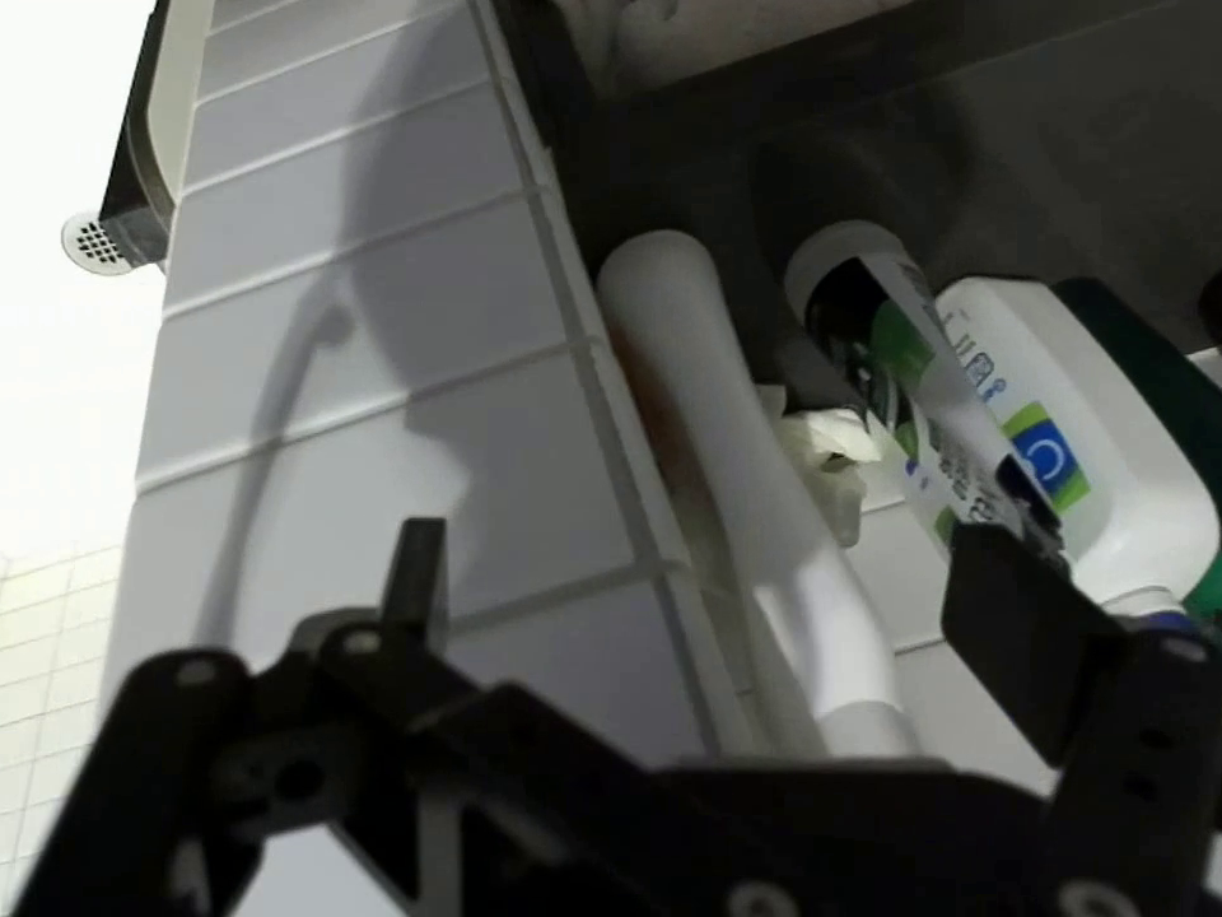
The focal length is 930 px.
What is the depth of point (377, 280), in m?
0.290
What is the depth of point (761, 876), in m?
0.071
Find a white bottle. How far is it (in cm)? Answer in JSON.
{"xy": [1130, 498], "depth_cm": 31.9}
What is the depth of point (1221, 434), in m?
0.349
